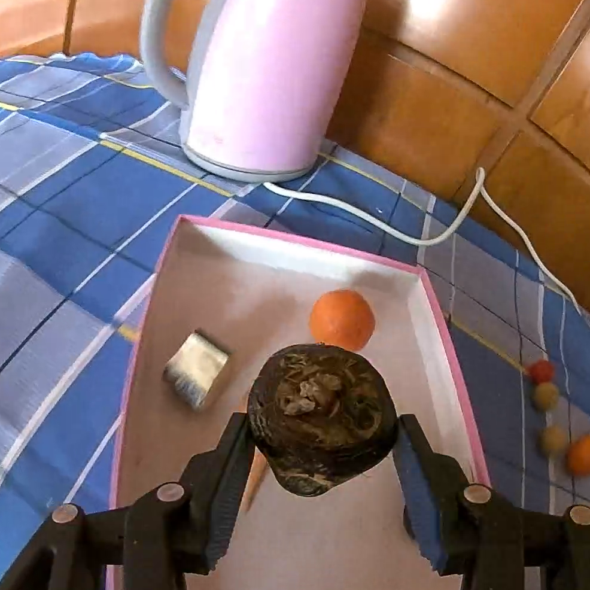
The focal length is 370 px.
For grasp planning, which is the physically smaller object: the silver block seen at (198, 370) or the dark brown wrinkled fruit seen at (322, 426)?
the silver block
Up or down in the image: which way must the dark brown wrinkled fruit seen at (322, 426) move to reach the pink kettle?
up
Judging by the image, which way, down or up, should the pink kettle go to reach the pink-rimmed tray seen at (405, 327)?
down
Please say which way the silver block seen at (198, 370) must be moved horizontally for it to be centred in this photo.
right
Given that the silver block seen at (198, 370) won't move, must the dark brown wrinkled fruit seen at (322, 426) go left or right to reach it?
left
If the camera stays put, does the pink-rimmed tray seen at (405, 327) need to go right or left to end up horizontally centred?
left
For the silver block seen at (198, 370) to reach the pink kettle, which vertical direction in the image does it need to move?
up
